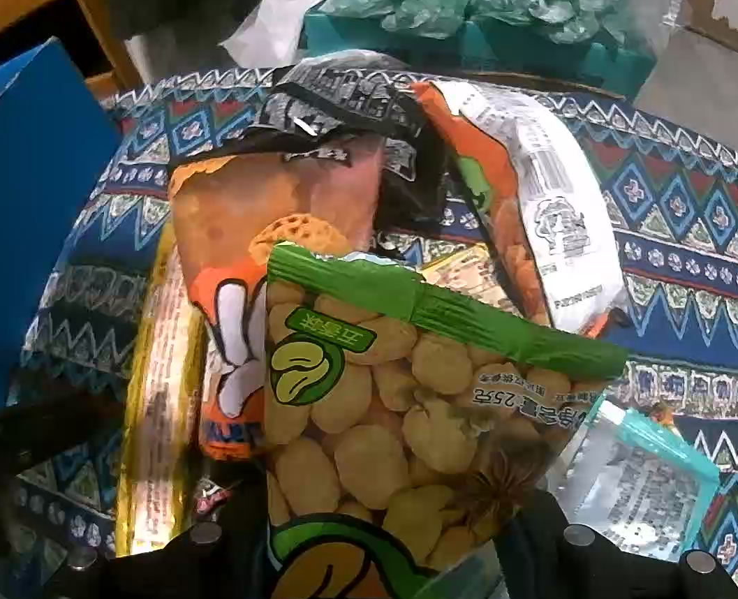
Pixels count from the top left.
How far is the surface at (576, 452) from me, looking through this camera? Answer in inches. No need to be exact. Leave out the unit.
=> 5
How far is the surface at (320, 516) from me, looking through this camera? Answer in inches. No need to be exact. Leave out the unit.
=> 3
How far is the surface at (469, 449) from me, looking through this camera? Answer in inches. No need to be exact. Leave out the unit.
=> 3
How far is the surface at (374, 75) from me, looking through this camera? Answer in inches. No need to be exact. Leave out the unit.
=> 10
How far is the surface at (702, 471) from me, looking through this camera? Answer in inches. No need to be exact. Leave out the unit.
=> 4
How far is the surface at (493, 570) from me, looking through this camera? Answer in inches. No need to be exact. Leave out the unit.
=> 4
